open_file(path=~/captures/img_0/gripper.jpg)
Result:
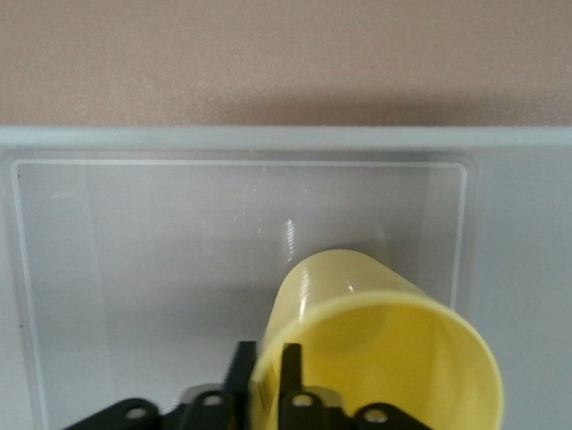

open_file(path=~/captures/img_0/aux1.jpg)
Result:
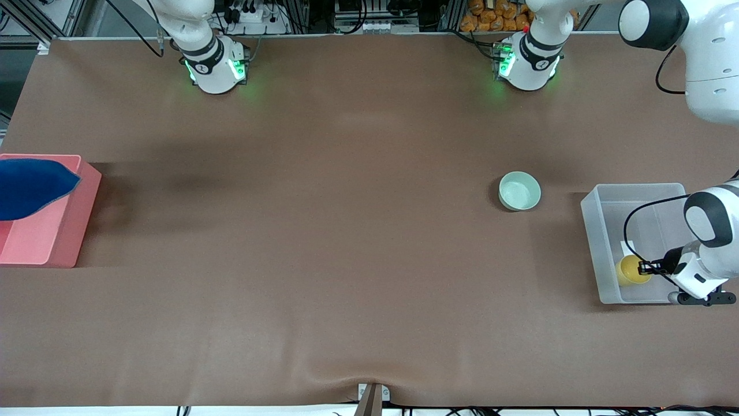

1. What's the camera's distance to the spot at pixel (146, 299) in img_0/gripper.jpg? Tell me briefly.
Roughly 8.5 inches from the viewpoint.
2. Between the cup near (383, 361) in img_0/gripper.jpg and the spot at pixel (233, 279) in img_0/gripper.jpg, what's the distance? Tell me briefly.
Around 3.3 inches.
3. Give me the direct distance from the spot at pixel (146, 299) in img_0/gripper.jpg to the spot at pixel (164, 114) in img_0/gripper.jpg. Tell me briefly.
It comes to 3.5 inches.
